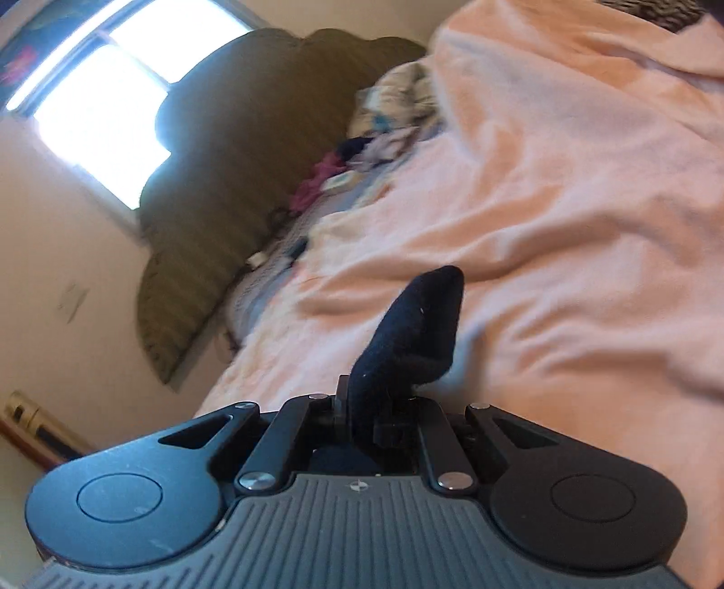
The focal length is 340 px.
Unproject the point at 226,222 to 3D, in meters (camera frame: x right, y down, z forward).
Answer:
(-0.497, -0.310, 1.187)

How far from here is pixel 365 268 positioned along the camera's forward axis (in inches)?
12.18

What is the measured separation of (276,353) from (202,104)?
1.200 meters

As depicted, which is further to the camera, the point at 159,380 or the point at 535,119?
the point at 159,380

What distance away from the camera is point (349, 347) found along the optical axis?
28.4cm

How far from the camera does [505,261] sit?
0.196 m

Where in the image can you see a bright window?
(99, 118)

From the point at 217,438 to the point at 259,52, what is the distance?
62.41 inches

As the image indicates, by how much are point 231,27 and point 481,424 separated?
70.42 inches

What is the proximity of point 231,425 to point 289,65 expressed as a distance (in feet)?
5.111

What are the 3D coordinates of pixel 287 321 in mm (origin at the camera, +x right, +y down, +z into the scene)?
(-95, 22, 448)

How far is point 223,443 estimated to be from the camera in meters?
0.067

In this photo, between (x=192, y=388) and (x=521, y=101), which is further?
(x=192, y=388)

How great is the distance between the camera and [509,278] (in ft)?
0.633

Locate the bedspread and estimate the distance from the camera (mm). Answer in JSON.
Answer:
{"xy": [588, 226], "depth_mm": 149}

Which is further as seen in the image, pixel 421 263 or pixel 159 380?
pixel 159 380

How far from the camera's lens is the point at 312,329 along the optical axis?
0.369m

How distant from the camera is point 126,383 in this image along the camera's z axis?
1093 mm

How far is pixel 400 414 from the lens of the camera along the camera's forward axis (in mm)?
93
